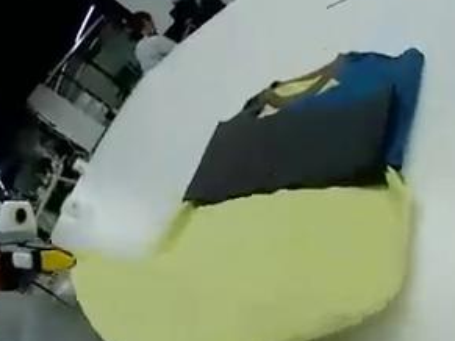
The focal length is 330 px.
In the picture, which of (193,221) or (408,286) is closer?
(408,286)

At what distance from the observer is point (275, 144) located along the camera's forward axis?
37.2cm

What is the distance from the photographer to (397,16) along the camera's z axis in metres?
0.361

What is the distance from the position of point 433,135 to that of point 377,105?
2.50 inches

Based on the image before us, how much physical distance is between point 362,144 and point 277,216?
99 millimetres

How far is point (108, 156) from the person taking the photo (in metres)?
1.272

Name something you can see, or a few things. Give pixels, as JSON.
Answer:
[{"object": "yellow cloth", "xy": [257, 269]}]

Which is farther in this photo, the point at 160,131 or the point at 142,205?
the point at 160,131

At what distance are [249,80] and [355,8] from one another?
23.3cm

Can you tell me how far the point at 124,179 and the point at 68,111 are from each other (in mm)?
5395

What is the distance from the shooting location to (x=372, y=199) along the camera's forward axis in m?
0.237

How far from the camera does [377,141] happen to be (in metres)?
0.256

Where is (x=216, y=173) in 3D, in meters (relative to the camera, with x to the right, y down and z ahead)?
(-0.015, 0.003, 0.445)

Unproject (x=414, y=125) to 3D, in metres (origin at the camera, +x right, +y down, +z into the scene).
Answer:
(0.160, -0.041, 0.251)

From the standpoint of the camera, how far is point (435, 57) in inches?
10.91

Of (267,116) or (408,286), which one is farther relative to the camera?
(267,116)

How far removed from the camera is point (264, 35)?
2.234 ft

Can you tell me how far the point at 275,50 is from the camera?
0.587 m
